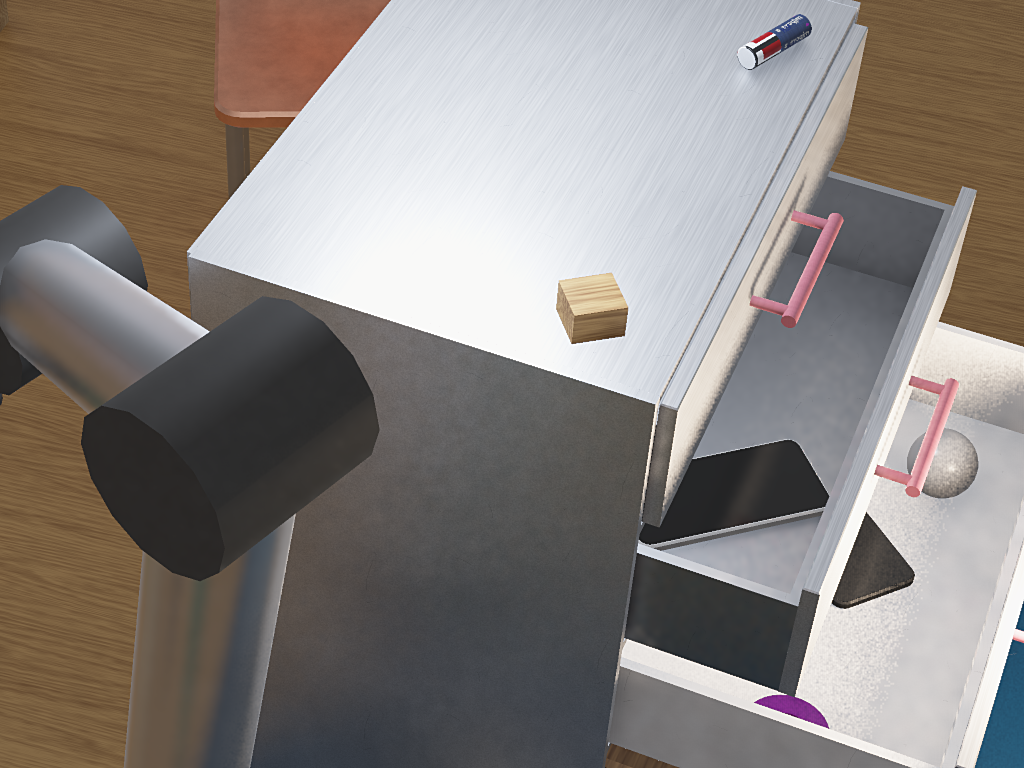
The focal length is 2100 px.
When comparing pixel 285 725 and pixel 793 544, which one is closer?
pixel 793 544

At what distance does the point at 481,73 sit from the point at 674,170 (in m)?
0.169

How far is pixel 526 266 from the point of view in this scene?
1370mm

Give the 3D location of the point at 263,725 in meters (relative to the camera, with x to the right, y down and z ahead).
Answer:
(-0.198, 0.273, 1.678)

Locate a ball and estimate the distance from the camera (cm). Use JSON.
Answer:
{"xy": [947, 465], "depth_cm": 169.8}

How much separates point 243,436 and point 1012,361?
0.923 meters

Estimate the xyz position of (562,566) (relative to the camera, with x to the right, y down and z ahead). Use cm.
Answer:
(3.4, 12.3, 141.4)

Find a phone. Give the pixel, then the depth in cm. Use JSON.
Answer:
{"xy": [740, 495], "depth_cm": 155.0}

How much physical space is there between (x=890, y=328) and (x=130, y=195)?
90.82 inches

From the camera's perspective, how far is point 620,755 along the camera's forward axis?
168.1 cm

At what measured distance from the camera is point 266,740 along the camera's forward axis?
5.547 feet

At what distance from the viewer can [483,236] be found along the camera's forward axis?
4.557 feet

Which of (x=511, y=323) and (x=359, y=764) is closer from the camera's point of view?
(x=511, y=323)

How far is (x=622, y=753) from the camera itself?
1682 millimetres

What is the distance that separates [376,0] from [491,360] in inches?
87.69

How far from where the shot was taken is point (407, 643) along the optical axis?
5.037 feet

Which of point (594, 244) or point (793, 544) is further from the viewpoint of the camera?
point (793, 544)

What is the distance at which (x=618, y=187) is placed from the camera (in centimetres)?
143.5

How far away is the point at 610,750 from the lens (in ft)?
5.523
